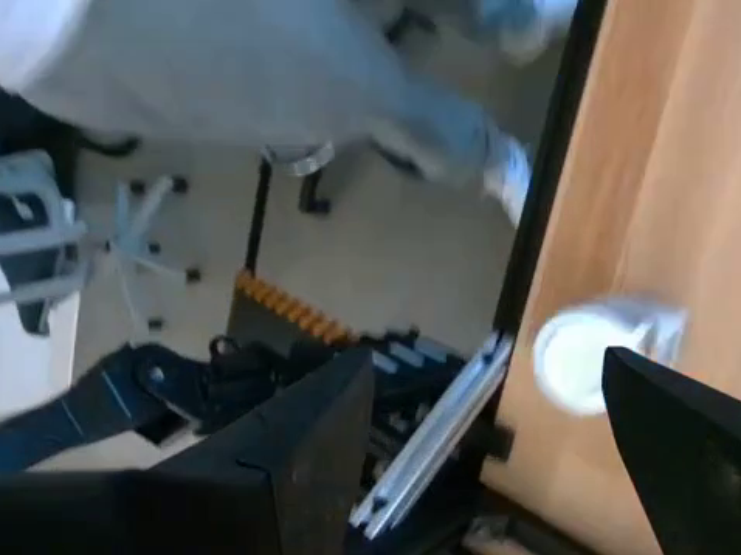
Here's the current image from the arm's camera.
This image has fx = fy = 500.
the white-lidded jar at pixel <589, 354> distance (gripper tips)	11.6 centimeters
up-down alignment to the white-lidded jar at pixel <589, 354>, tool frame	down by 4.8 centimeters
